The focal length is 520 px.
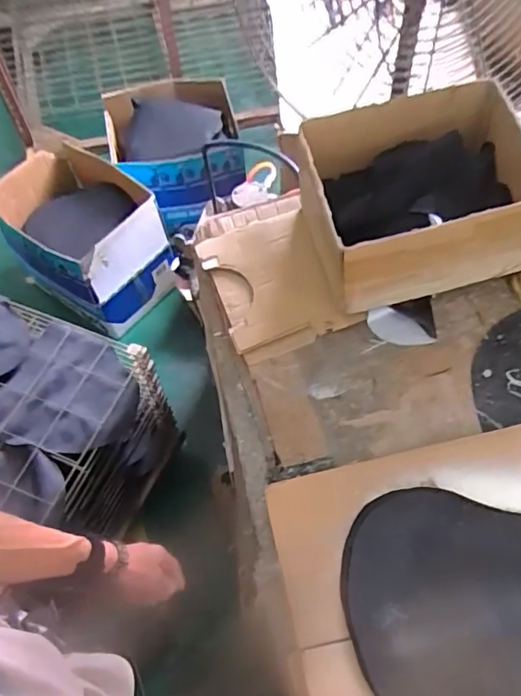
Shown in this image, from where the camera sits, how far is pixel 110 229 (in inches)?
69.63

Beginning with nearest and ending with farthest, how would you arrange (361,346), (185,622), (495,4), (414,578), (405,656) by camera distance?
(405,656)
(414,578)
(361,346)
(495,4)
(185,622)

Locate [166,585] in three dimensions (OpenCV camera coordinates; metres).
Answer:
(-0.133, 0.334, 0.676)

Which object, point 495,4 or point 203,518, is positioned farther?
point 203,518

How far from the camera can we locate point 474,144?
965mm

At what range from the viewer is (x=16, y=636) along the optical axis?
40.5 centimetres

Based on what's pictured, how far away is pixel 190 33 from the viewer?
8.711 feet

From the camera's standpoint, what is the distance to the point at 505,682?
20.31 inches

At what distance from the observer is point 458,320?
2.861 feet

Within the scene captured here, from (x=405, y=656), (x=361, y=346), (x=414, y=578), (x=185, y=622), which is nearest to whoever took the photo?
(x=405, y=656)

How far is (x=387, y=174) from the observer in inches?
36.67

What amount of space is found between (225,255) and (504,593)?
28.38 inches

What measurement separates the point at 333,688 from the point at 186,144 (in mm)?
2062

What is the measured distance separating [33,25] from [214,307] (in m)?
2.10

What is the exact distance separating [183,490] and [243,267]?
748 millimetres

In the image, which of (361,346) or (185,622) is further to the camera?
(185,622)

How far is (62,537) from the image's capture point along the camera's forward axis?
1.805 ft

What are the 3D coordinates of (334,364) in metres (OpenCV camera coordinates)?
(0.121, 0.038, 0.854)

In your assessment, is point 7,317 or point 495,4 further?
point 7,317

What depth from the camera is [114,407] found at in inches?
47.30

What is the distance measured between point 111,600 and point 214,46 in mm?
2285

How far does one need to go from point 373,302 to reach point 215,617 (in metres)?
0.97

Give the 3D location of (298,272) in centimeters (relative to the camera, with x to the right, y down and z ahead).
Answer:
(6.7, -10.5, 93.6)
